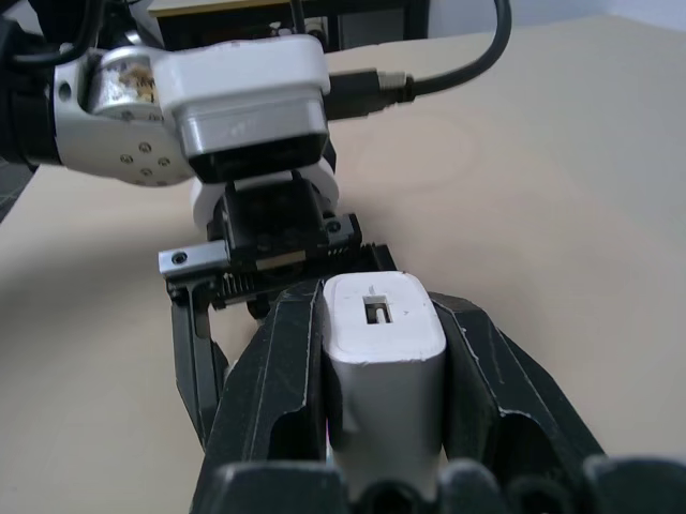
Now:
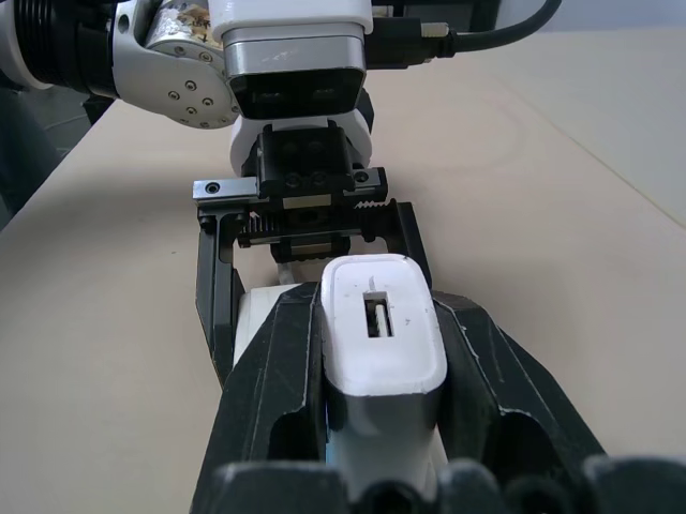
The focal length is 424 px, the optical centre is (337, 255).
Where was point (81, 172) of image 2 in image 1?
[27, 250]
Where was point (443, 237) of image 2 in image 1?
[418, 263]
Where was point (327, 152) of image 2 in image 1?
[291, 207]
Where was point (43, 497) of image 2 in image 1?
out of view
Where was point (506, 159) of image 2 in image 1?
[463, 168]
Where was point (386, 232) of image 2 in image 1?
hidden
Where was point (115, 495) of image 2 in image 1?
out of view
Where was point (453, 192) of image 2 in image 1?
[420, 212]
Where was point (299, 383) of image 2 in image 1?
on the gripper
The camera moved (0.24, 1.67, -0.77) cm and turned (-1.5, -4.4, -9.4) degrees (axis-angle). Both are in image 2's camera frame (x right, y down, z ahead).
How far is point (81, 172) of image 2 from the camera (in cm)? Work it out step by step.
Same point in image 1: (27, 250)
Lens distortion: small
Corrected for the turn = (27, 250) rotated by (1.5, 4.4, 9.4) degrees = (79, 194)
Disparity in y = 194 − 172 = 22 px
Pixels from centre = 194 − 255 = -61 px
Depth = (focal length × move down − pixels from centre × move ahead) ÷ disparity = (424 × 1.67 − (-61) × (-0.77)) ÷ 22 = (708.08 − 46.97) ÷ 22 = 661.11 ÷ 22 = 30.1 cm
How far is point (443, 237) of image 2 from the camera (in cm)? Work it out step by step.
Same point in image 1: (418, 263)
Lens distortion: small
Corrected for the turn = (418, 263) rotated by (1.5, 4.4, 9.4) degrees = (451, 268)
Disparity in y = 268 − 237 = 31 px
Pixels from centre = 268 − 255 = 13 px
Depth = (focal length × move down − pixels from centre × move ahead) ÷ disparity = (424 × 1.67 − 13 × (-0.77)) ÷ 31 = (708.08 − (-10.01)) ÷ 31 = 718.09 ÷ 31 = 23.2 cm
